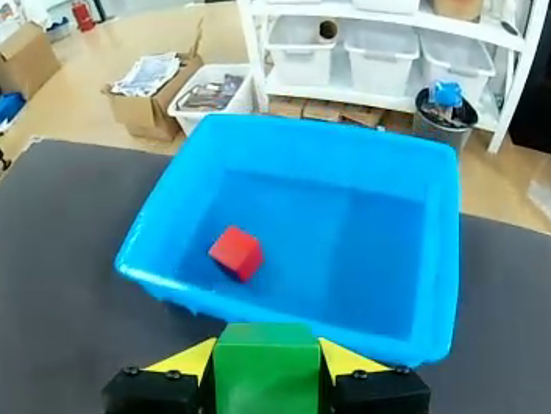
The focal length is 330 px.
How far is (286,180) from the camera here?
0.32m

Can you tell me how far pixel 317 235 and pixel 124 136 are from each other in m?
1.59

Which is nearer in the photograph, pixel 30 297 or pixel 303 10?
pixel 30 297

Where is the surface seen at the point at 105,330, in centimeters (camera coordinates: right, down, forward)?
(-15.3, 10.8, 25.3)

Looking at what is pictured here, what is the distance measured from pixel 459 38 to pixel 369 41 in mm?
427

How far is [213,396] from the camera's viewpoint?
8.9 centimetres

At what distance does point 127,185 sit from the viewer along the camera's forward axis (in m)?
0.36

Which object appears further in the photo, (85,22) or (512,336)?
(85,22)

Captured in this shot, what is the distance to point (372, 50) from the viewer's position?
1149 millimetres

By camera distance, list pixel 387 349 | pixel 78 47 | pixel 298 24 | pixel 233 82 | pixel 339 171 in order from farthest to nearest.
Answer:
1. pixel 78 47
2. pixel 233 82
3. pixel 298 24
4. pixel 339 171
5. pixel 387 349

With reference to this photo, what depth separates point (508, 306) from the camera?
0.711 ft

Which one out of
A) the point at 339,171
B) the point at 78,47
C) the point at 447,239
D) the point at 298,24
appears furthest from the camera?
the point at 78,47

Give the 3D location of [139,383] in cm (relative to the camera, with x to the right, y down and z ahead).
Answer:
(-3.6, 4.6, 7.3)

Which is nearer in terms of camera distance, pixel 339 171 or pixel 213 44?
pixel 339 171

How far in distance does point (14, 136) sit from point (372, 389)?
2774 millimetres

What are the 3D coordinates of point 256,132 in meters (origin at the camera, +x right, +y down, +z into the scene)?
(-0.017, -0.067, 0.289)

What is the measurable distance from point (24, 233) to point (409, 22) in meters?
1.20

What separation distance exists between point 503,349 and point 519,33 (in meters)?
1.21

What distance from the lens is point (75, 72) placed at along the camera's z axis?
7.473 ft

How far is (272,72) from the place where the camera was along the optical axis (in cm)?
144.7

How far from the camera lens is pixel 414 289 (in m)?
0.24

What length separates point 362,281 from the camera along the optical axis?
0.25 meters

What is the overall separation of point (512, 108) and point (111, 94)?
1.79 meters
